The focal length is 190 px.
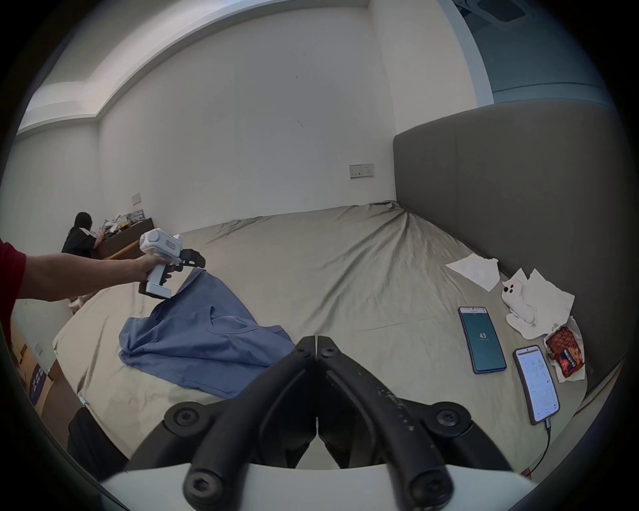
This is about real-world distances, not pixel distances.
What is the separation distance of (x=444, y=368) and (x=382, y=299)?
0.21 meters

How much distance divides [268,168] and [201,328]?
1193mm

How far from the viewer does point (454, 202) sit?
23.31 inches

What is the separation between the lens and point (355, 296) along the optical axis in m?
0.44

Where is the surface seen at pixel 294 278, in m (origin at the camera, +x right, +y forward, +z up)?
(-0.074, 0.551, -0.066)

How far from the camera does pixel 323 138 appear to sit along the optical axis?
114.4 cm

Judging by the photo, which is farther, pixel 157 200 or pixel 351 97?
pixel 157 200

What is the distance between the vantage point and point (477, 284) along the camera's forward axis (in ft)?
1.25

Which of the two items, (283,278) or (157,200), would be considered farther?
(157,200)

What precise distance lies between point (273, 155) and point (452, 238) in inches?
47.77

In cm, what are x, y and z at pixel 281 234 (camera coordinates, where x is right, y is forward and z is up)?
(-19.7, 94.2, 11.0)

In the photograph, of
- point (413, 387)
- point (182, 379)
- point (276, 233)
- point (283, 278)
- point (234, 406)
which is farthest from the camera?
point (276, 233)

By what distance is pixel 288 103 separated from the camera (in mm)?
1026

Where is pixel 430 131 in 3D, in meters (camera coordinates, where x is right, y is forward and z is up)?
(0.487, 0.618, 0.546)

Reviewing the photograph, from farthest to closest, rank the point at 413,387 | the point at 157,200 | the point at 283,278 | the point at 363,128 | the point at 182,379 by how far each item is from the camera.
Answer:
the point at 157,200
the point at 363,128
the point at 283,278
the point at 182,379
the point at 413,387

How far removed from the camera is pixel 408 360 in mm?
263

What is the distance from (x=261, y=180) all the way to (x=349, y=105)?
33.07 inches

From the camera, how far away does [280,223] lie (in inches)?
44.66

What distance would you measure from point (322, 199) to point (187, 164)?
1166 mm

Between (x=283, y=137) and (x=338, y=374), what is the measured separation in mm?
1410

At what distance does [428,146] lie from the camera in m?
0.67

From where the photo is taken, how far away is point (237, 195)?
1.32m
